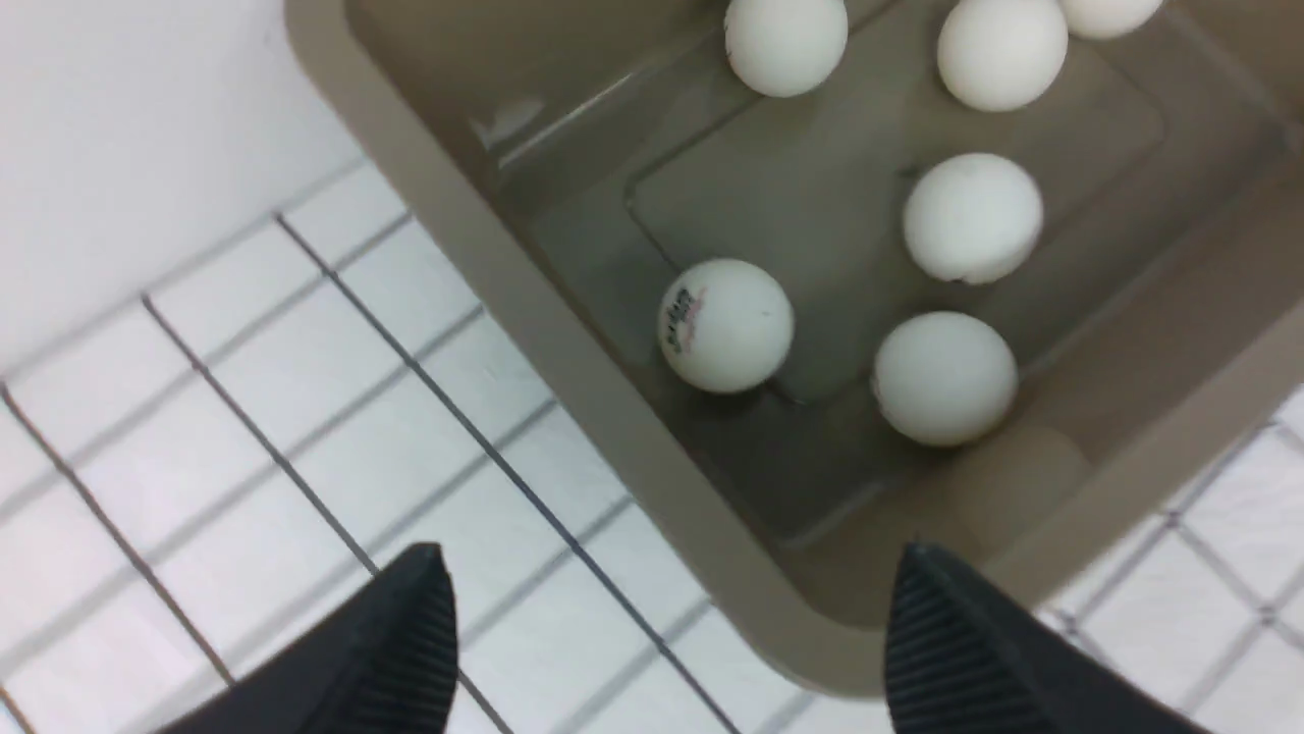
Operator: Measure the width of the white table tennis ball located at (726, 309) from the image.
Robot: 1.5 inches
Operator: Compute the depth of the white table tennis ball located at (726, 309) in camera coordinates.
Robot: 10.0 inches
